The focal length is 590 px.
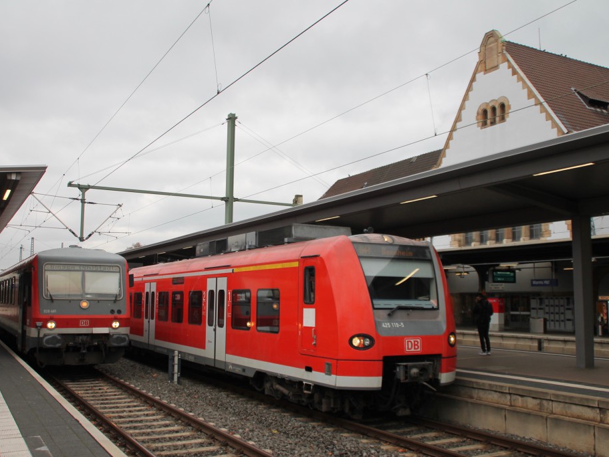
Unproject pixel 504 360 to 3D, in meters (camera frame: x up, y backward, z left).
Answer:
(-3.02, -13.50, -4.57)

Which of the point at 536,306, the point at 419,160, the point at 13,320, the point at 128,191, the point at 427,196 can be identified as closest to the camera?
the point at 427,196

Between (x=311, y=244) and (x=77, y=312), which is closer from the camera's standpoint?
(x=311, y=244)

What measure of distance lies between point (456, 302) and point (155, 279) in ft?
69.0

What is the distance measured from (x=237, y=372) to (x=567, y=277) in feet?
67.4

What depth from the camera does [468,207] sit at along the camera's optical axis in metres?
13.4

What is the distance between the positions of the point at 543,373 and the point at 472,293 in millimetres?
21803

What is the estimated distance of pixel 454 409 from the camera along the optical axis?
9867 millimetres

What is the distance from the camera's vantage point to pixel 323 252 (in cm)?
911

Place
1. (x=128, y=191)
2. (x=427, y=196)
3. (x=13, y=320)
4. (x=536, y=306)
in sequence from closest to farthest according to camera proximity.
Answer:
(x=427, y=196) → (x=13, y=320) → (x=128, y=191) → (x=536, y=306)

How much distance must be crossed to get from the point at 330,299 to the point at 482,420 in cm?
317

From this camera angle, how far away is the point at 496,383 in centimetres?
929

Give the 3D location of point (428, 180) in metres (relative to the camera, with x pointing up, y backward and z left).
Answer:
(0.91, -11.20, -2.35)

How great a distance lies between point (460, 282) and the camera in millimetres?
32732

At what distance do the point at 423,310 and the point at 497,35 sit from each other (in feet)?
92.5

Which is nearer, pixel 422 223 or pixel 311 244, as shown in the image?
pixel 311 244

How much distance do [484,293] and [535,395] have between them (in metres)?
6.29

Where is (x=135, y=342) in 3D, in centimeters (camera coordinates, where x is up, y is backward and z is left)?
(-357, -1830, 529)

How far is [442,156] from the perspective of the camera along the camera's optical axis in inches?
1394

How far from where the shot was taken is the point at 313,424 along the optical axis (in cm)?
924

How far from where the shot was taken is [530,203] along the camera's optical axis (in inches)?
456

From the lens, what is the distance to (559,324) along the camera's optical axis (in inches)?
1087

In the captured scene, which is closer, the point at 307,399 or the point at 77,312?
the point at 307,399
